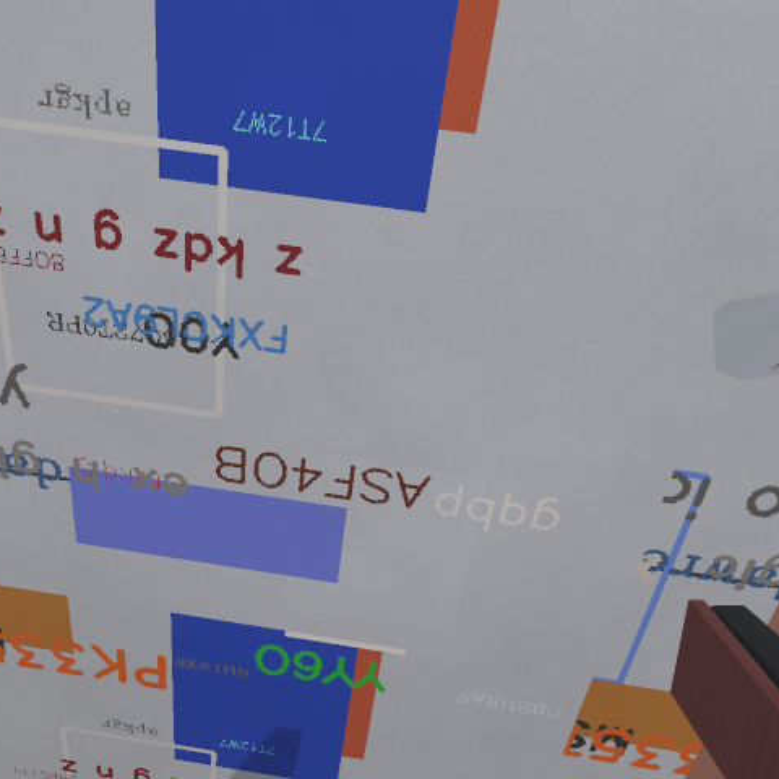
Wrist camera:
To be in line with pixel (651, 468), the fingertips should slide 6 centimeters to the right.
The lateral correction needed for pixel (760, 589) is to the right.
Straight-line range from the fingertips to the sheet of paper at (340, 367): 6 centimeters.
